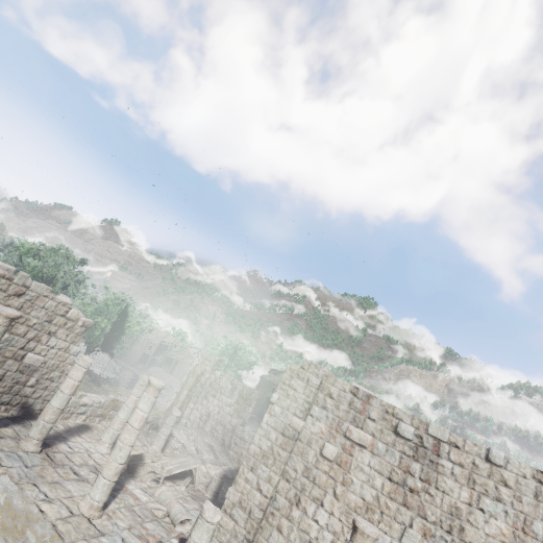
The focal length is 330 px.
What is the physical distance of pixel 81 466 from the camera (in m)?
12.2

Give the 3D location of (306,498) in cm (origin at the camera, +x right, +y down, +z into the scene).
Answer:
(105, 699, 1065)

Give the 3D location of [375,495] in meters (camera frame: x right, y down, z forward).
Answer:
(3.01, 6.56, 10.21)

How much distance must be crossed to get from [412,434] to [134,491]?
10.1 m

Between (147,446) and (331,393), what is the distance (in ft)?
38.4

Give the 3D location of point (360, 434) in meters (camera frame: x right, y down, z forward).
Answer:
(2.76, 5.13, 10.91)

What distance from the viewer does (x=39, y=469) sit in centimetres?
1057

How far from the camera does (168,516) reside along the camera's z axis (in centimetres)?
1210

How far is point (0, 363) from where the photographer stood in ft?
39.8

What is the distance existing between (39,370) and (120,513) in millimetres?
6552

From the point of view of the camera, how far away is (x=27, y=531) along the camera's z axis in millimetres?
7480

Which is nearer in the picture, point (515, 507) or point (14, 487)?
point (14, 487)

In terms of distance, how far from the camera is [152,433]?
19633 millimetres

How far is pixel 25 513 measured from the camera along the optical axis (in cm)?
791

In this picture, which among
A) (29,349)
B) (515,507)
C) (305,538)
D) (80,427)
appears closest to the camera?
(515,507)

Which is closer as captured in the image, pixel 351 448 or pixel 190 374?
pixel 351 448

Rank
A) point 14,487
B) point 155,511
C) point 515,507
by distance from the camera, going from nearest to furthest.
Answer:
1. point 14,487
2. point 515,507
3. point 155,511

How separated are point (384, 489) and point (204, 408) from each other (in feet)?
50.3

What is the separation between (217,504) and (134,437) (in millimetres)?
7436

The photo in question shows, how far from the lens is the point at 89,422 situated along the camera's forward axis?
16498 mm

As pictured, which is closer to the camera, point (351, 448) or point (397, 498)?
point (397, 498)

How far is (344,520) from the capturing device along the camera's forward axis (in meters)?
10.2

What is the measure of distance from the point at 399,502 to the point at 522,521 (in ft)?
9.52
